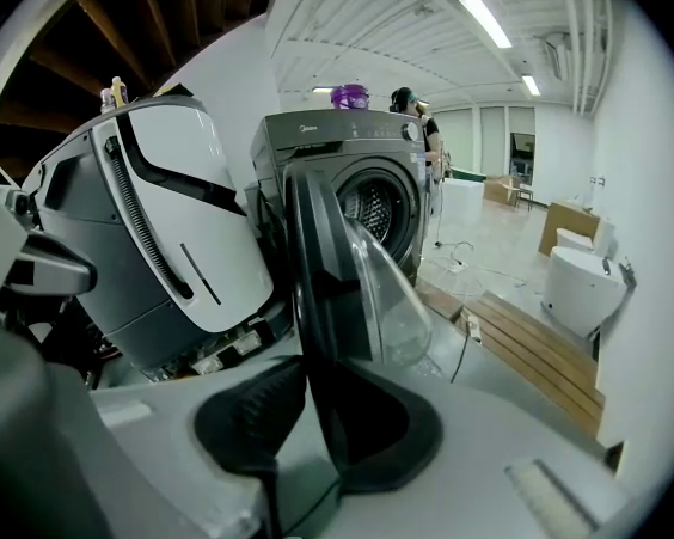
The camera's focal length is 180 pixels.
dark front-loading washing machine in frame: true
